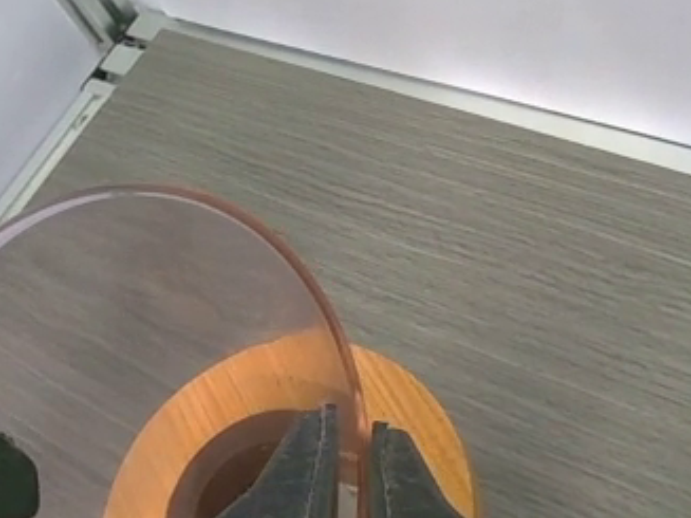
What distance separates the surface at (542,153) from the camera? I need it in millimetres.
433 mm
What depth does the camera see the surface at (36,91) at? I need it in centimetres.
59.6 cm
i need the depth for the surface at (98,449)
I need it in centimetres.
20.2 cm
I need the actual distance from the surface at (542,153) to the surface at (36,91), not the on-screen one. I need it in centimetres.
33.6 cm
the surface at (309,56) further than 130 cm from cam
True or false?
False
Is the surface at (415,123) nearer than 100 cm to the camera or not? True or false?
True
